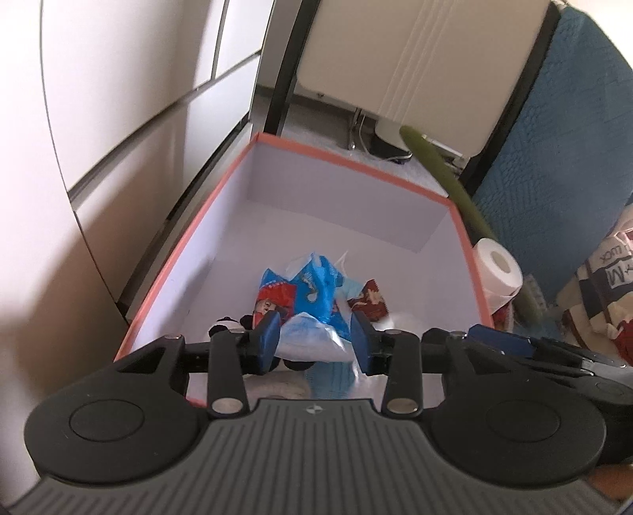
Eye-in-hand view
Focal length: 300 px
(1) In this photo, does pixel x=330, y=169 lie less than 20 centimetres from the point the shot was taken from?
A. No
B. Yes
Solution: A
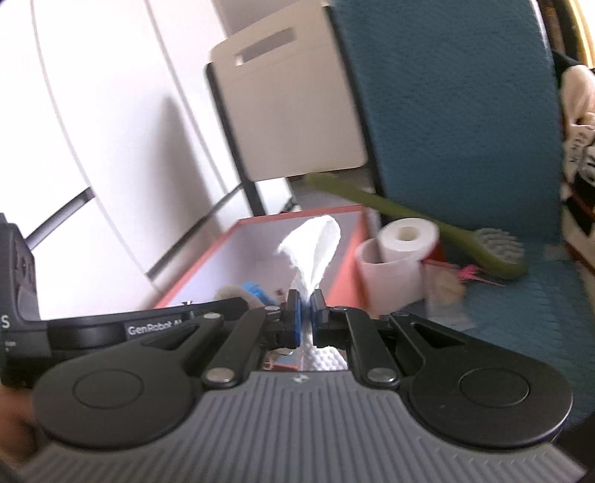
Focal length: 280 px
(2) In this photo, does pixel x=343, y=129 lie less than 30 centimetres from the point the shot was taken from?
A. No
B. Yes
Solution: A
